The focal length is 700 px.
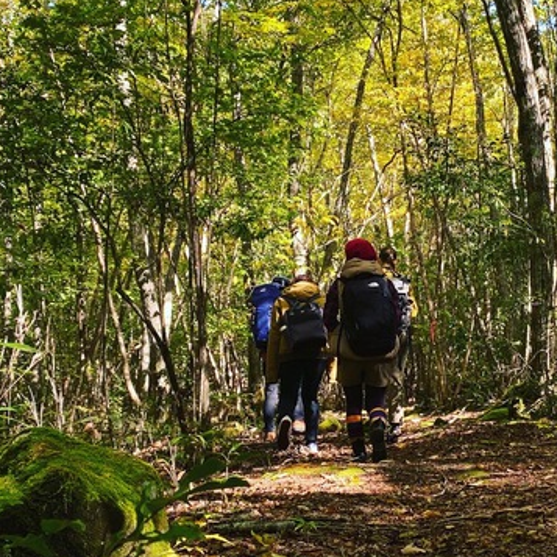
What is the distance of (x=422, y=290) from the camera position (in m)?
13.0

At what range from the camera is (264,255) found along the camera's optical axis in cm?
1209

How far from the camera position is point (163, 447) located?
27.1ft

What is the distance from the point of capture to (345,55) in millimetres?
15286

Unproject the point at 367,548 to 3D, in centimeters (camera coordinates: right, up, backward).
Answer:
(49, -149, -382)

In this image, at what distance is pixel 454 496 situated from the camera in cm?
487

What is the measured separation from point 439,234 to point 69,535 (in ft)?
29.2

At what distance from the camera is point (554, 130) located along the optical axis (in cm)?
913

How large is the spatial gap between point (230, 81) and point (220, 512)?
17.6 ft

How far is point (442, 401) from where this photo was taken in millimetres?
10330

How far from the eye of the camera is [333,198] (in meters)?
21.5

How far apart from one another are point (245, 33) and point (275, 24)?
1.27 meters

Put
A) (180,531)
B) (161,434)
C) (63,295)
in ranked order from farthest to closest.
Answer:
(63,295) > (161,434) > (180,531)

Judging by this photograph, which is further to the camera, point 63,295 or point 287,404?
point 63,295

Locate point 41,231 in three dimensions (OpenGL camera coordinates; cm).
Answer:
(-289, 57, -900)

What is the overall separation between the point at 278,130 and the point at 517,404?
5076 mm

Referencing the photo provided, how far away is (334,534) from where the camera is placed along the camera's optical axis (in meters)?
4.10

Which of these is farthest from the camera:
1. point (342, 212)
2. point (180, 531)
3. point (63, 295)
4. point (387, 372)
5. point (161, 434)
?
point (342, 212)

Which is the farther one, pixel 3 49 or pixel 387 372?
pixel 3 49

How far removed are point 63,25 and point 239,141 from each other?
2372 millimetres

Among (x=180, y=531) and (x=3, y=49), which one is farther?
(x=3, y=49)

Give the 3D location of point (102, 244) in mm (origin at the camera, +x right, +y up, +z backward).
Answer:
(-2490, 483, -10362)

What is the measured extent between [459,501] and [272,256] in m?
7.73
